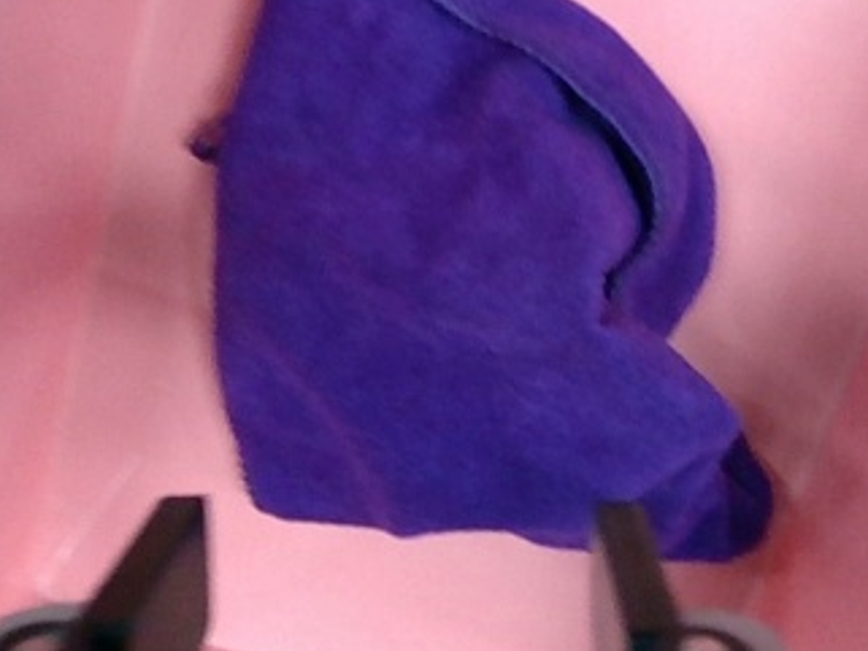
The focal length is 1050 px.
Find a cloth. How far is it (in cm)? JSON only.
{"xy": [458, 290], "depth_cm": 24.5}
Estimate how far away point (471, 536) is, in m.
0.32
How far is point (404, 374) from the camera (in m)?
0.26
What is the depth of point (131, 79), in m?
0.29
